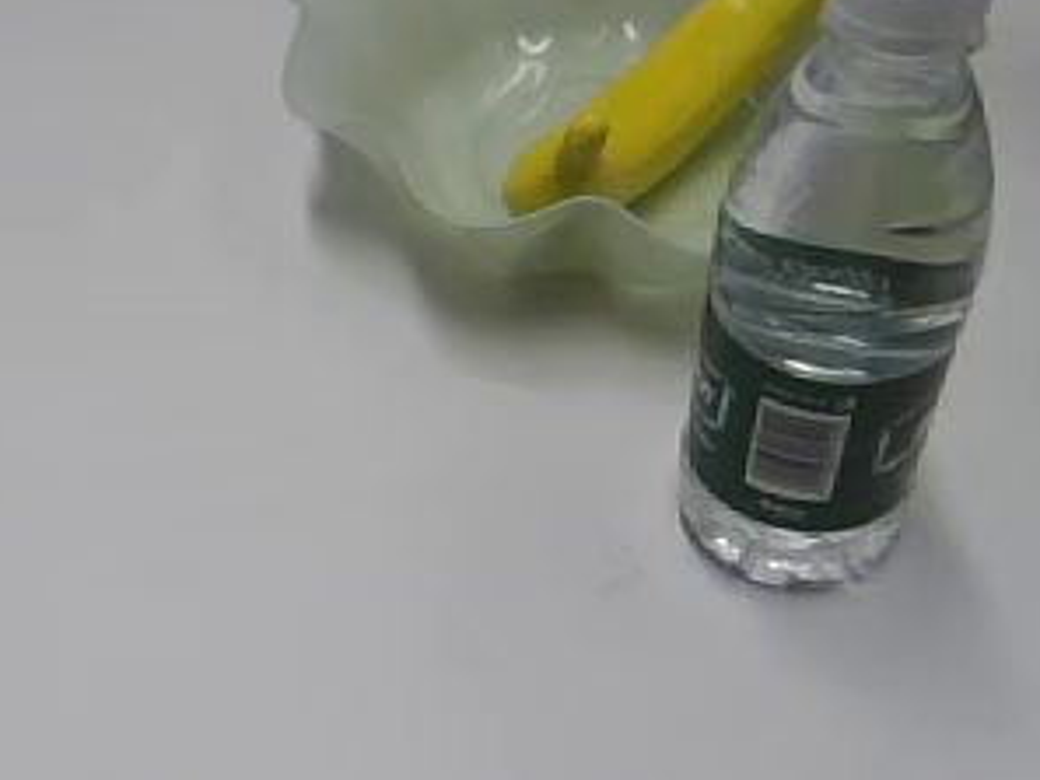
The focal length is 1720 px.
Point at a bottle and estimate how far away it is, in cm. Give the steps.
Position in the image: (852, 232)
Opposite edges: (723, 207), (974, 285)
Apparent size = √((974 - 723)² + (285 - 207)²) = 263 px
Physical size ≈ 5.6 cm
Distance from the camera = focal length × physical size / apparent size = 1720 × 5.6 / 263 = 36.6 cm
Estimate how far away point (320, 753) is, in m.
0.418
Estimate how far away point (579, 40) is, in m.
0.613
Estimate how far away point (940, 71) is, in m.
0.344
